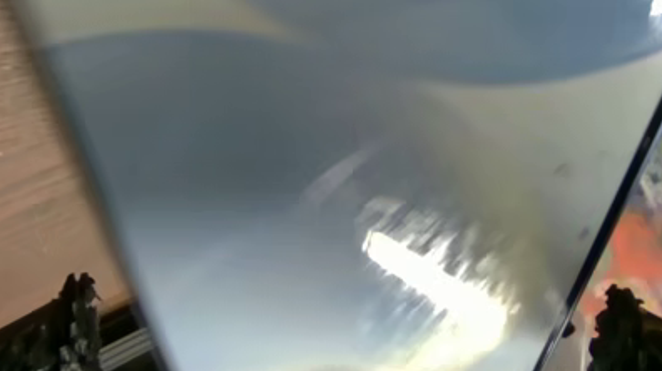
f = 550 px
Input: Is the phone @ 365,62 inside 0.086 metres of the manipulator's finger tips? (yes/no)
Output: yes
